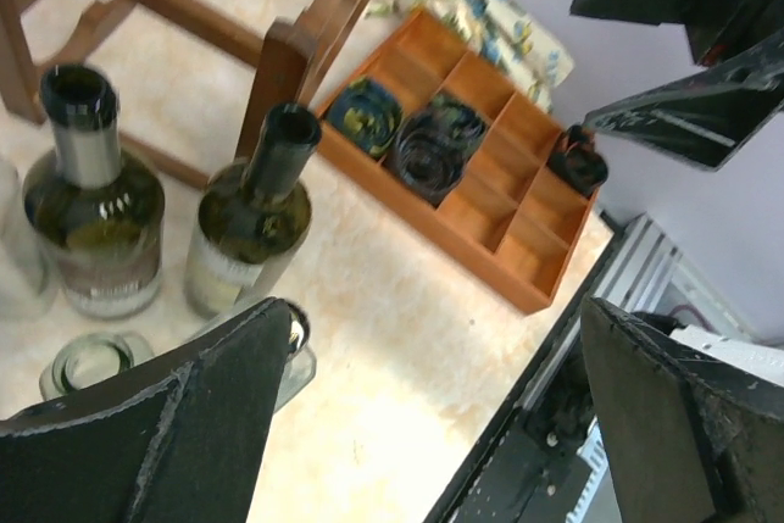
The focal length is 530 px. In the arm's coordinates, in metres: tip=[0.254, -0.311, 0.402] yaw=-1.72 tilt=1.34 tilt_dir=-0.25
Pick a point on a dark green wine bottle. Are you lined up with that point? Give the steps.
Dark green wine bottle: pixel (254, 209)
Going straight down, the gripper lands at: (254, 435)
Offset right in the image ≈ -0.043 m
Offset up in the image ≈ 0.112 m
Image right, in the arm's axes = (cos(yaw), sin(yaw)) = (cos(-1.72), sin(-1.72)) = (-0.149, -0.989)
Image up, in the arm's axes = (-sin(yaw), cos(yaw)) = (0.989, -0.149)
Move = offset right · image right + offset up · image up = -0.043 · (-0.149, -0.989) + 0.112 · (0.989, -0.149) = (0.117, 0.026) m
Target = tip + move = (0.254, -0.311) + (0.117, 0.026) = (0.371, -0.285) m
Length of the move = √(0.117² + 0.026²) = 0.120 m
Lined up (within 0.02 m)? 0.120 ≥ 0.02, so no
